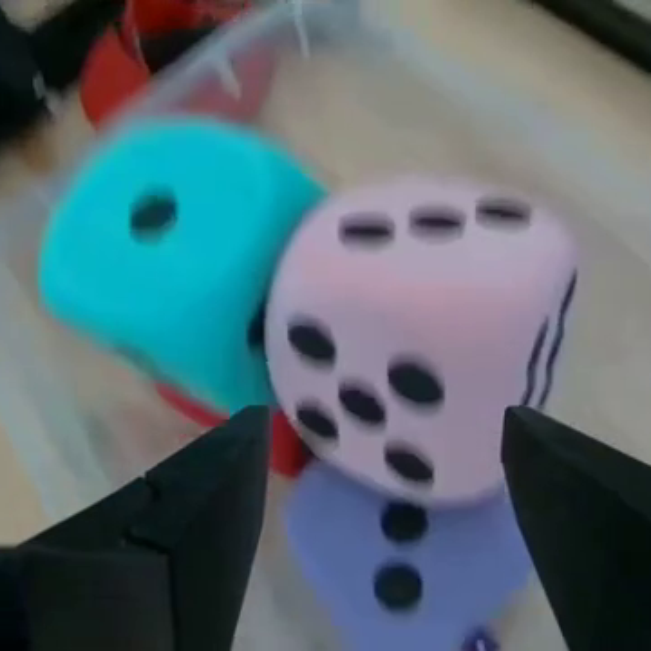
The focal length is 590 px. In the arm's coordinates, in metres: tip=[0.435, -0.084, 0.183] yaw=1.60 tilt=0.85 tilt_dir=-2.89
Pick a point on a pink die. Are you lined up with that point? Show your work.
Pink die: at (425, 279)
Where the gripper would land, going straight down: (429, 502)
Offset right in the picture ≈ 0.007 m
Offset up in the picture ≈ 0.047 m
Picture right, in the arm's axes = (cos(yaw), sin(yaw)) = (cos(1.60), sin(1.60)) = (-0.029, 1.000)
Picture up, in the arm's axes = (-sin(yaw), cos(yaw)) = (-1.000, -0.029)
Move = offset right × picture right + offset up × picture up = 0.007 × (-0.029, 1.000) + 0.047 × (-1.000, -0.029) = (-0.047, 0.006) m
Target = tip + move = (0.435, -0.084) + (-0.047, 0.006) = (0.388, -0.078) m
Length of the move = √((-0.047)² + 0.006²) = 0.047 m
Lined up (within 0.02 m)? 0.047 ≥ 0.02, so no
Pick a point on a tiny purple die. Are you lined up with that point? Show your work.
Tiny purple die: at (416, 570)
Where the gripper would land, going straight down: (429, 502)
Offset right in the picture ≈ -0.008 m
Offset up in the picture ≈ -0.017 m
Picture right, in the arm's axes = (cos(yaw), sin(yaw)) = (cos(1.60), sin(1.60)) = (-0.029, 1.000)
Picture up, in the arm's axes = (-sin(yaw), cos(yaw)) = (-1.000, -0.029)
Move = offset right × picture right + offset up × picture up = -0.008 × (-0.029, 1.000) + (-0.017) × (-1.000, -0.029) = (0.017, -0.008) m
Target = tip + move = (0.435, -0.084) + (0.017, -0.008) = (0.452, -0.092) m
Length of the move = √(0.017² + (-0.008)²) = 0.019 m
Lined up (within 0.02 m)? 0.019 < 0.02, so yes
